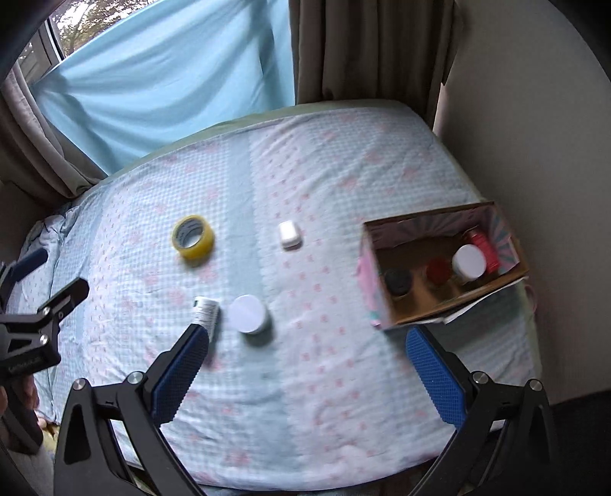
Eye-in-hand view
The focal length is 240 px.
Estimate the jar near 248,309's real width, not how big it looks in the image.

7.8 centimetres

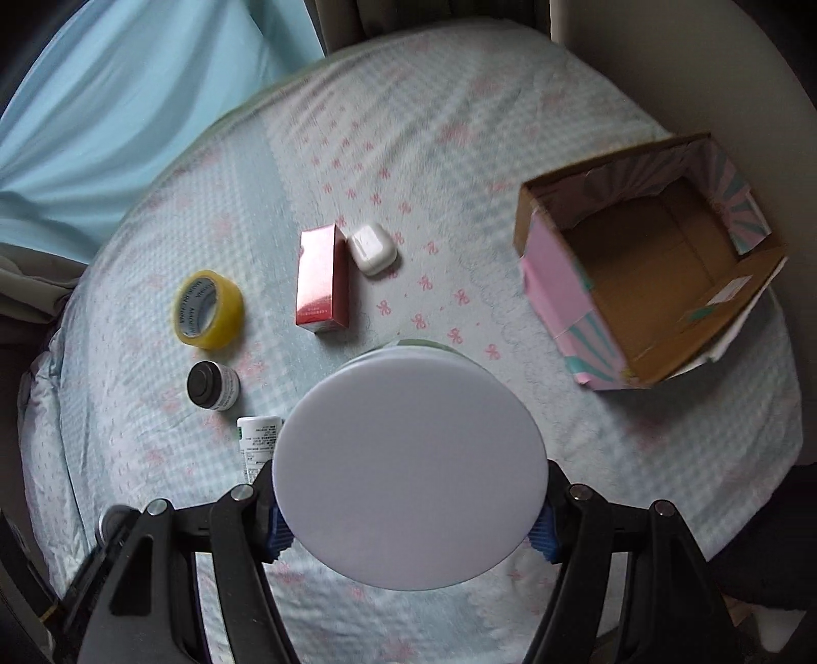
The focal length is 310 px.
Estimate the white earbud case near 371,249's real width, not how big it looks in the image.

4.6 centimetres

